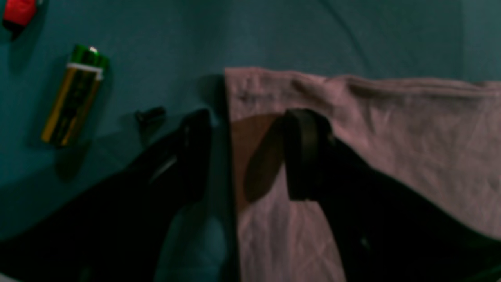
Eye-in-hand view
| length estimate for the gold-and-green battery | 5.3 cm. |
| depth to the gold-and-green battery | 10.4 cm. |
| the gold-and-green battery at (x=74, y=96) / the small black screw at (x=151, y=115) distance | 3.7 cm. |
